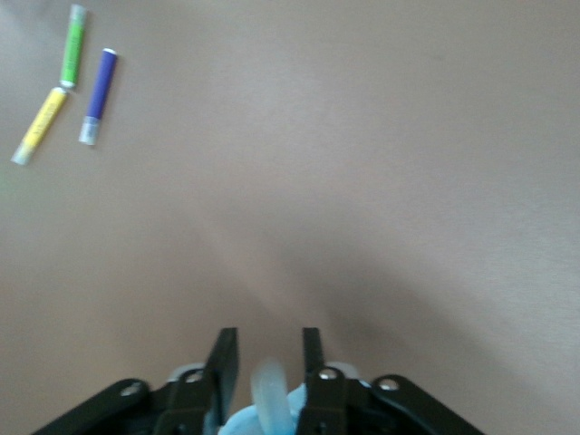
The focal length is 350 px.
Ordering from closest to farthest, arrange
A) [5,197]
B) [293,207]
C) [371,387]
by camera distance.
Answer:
1. [371,387]
2. [293,207]
3. [5,197]

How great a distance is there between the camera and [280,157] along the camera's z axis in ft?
1.07

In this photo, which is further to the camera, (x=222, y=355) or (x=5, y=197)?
(x=5, y=197)

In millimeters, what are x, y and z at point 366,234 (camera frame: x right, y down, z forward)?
(59, 12, 278)

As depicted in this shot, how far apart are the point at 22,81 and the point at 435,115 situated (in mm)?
666

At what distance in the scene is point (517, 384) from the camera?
8.58 inches

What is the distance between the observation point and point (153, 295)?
0.37 metres

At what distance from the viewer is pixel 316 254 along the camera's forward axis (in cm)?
29.4

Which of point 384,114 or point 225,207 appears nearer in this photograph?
point 384,114

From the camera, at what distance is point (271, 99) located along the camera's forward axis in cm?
34.4

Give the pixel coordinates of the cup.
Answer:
(237, 424)

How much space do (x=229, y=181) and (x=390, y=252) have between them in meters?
0.17

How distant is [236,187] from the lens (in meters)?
0.34

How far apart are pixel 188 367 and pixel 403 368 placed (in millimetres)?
200

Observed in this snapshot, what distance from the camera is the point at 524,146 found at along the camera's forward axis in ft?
0.79

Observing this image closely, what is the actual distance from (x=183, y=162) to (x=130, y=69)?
18.2cm

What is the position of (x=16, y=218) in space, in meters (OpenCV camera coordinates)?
(-0.411, 0.000, 0.518)

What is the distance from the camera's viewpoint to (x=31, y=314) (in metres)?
0.46
